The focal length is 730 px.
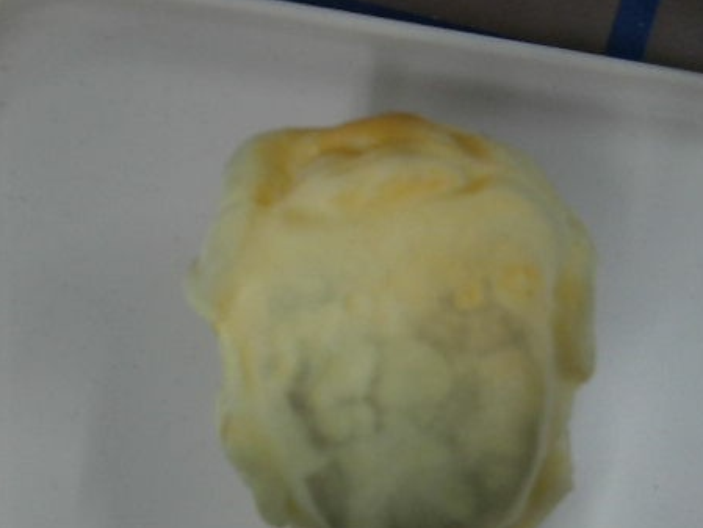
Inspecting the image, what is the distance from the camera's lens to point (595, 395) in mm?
204

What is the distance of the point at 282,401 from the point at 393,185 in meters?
0.042

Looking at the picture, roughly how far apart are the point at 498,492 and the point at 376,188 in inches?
2.14

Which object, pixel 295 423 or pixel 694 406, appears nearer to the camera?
pixel 295 423

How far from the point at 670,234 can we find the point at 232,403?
0.417 ft

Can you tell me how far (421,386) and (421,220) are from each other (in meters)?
0.027

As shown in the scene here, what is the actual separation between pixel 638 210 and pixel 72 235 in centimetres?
14.0

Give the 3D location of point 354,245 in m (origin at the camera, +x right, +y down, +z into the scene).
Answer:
(0.001, -0.003, 0.123)

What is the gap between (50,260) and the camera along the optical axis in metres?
0.168

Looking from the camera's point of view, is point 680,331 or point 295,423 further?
point 680,331

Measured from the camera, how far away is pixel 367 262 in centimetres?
12.2

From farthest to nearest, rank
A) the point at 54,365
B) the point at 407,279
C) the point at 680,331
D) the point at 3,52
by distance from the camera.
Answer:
the point at 680,331, the point at 54,365, the point at 3,52, the point at 407,279

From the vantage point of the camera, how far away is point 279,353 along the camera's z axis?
0.412ft

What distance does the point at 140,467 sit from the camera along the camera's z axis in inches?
7.34

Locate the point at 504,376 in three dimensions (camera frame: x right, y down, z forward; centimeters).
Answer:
(2.5, 1.8, 11.8)

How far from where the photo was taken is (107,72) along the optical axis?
0.159 meters

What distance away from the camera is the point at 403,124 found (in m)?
0.132

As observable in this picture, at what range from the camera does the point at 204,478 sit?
19.0cm

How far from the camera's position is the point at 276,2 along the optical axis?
0.157 metres

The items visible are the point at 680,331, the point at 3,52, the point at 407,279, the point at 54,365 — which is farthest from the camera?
the point at 680,331

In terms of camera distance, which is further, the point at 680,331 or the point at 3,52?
the point at 680,331

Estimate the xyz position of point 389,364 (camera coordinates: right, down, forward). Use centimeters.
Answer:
(0.6, 1.7, 12.0)

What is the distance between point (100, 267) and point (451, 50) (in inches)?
3.74
